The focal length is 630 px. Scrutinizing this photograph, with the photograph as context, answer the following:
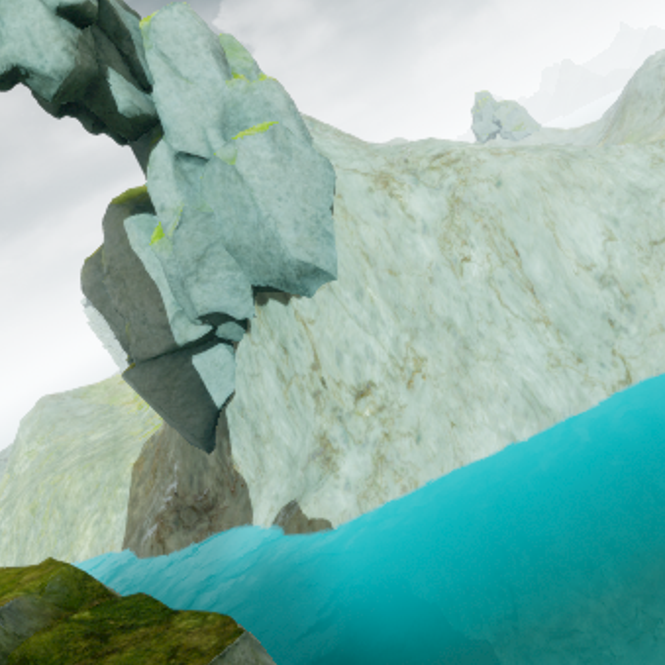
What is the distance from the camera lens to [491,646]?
19.4 meters

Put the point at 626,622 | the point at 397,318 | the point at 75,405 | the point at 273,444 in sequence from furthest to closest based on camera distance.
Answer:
the point at 75,405 → the point at 273,444 → the point at 397,318 → the point at 626,622

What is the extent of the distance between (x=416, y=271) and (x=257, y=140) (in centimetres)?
757

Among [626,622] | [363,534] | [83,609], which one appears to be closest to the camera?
[83,609]

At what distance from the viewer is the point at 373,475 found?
23.4 m

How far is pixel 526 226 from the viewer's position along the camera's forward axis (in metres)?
22.9

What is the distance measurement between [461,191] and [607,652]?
1676 cm

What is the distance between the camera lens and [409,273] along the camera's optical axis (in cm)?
2420

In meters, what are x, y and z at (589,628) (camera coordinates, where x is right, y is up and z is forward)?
(7.97, -9.20, 18.18)

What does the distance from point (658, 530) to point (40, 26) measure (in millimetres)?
24845

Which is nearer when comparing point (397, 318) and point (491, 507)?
point (491, 507)

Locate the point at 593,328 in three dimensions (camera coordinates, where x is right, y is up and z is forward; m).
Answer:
(9.51, 0.15, 21.65)

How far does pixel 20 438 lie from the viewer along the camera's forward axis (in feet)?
178

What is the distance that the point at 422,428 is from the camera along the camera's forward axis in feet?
74.9

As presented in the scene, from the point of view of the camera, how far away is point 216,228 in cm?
2569

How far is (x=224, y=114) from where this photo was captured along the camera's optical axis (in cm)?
2549

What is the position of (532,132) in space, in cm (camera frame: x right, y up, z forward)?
(2345, 2325, 7112)

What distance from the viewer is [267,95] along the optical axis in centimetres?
2530

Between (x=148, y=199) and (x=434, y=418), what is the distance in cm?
1525

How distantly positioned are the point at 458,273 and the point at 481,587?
11.2 m

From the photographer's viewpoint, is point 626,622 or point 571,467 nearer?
point 626,622

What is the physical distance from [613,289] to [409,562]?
1222 cm
